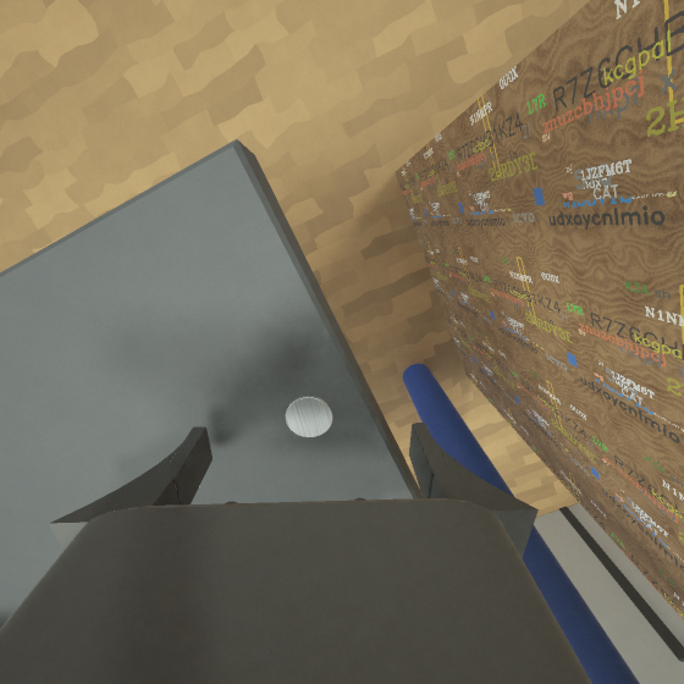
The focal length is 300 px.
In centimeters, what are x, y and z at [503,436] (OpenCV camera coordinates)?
(56.2, 32.9, 105.2)

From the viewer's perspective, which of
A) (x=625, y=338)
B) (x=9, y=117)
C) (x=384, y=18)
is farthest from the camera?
(x=9, y=117)

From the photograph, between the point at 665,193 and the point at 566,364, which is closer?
the point at 665,193

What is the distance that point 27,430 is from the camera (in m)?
0.14

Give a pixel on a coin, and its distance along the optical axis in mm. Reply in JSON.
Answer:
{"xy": [309, 415], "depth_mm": 138}

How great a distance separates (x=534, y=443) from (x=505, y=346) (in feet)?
0.77

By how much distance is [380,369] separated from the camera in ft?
3.11

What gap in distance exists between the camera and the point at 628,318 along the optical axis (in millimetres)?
252

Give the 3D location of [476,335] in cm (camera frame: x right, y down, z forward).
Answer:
(30.1, -1.5, 67.5)

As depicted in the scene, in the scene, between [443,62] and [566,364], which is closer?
[566,364]

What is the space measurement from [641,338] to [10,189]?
4.031 feet

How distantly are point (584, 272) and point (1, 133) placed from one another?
1176mm

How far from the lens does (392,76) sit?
2.245 feet

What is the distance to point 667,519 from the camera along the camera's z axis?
0.32 meters

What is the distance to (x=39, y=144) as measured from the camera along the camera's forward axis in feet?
2.34

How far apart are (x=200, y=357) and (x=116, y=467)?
3.02 inches

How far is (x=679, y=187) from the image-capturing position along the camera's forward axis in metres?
0.18

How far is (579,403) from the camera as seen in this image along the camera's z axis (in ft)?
1.26
